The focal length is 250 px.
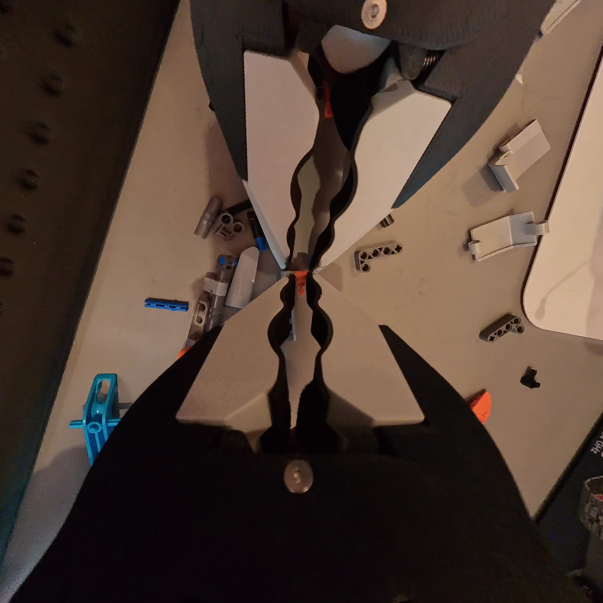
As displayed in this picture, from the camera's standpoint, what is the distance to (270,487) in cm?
4.8

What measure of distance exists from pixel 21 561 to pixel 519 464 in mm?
390

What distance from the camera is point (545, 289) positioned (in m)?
0.20

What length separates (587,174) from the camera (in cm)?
18.5

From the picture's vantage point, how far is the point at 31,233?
12.1cm

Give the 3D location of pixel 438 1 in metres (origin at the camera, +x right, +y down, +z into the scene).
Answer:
(0.033, -0.072, 0.060)

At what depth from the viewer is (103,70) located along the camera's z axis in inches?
4.59

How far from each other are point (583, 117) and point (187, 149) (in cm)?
26.7

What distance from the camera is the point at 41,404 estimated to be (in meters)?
0.15

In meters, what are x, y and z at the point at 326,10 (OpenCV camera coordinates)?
(0.006, -0.072, 0.063)

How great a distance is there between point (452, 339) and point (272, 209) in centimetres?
16.8

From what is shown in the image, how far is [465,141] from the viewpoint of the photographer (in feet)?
0.29

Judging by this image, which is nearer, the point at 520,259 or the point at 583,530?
the point at 520,259

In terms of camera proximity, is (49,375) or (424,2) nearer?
(424,2)

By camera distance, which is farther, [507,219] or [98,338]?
[507,219]

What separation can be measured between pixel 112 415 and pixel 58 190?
13.2cm

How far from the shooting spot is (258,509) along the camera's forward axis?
0.04 metres

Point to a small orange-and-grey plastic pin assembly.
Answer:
(299, 284)
